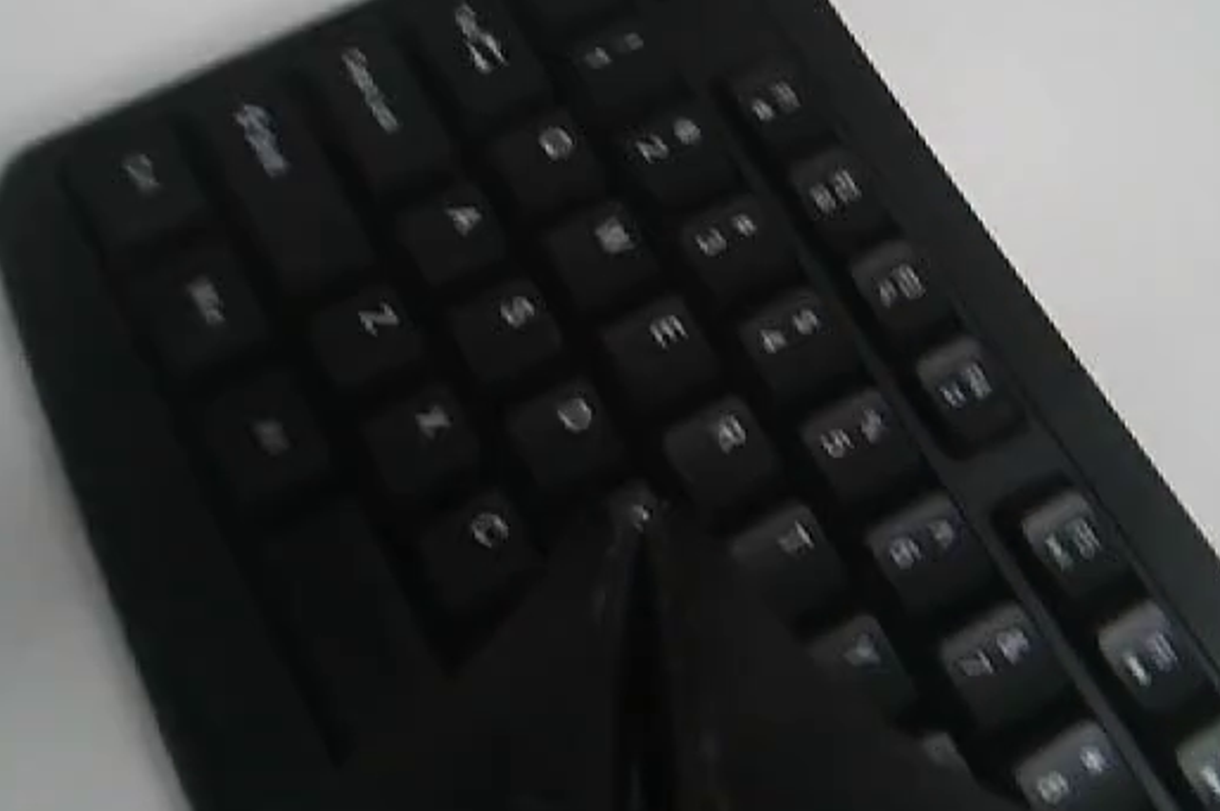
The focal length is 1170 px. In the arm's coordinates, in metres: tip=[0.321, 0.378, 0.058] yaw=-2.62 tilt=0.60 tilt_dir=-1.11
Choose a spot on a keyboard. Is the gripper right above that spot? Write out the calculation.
Keyboard: pixel (573, 224)
Going straight down, the gripper lands at: (611, 642)
Gap right in the picture ≈ -0.007 m
Gap up in the picture ≈ 0.064 m
Picture right, in the arm's axes = (cos(yaw), sin(yaw)) = (cos(-2.62), sin(-2.62)) = (-0.867, -0.498)
Picture up, in the arm's axes = (-sin(yaw), cos(yaw)) = (0.498, -0.867)
Move = gap right × picture right + gap up × picture up = -0.007 × (-0.867, -0.498) + 0.064 × (0.498, -0.867) = (0.038, -0.052) m
New position = tip + move = (0.321, 0.378) + (0.038, -0.052) = (0.359, 0.326) m
Length of the move = √(0.038² + (-0.052)²) = 0.064 m
Lined up (within 0.02 m)? 0.064 ≥ 0.02, so no
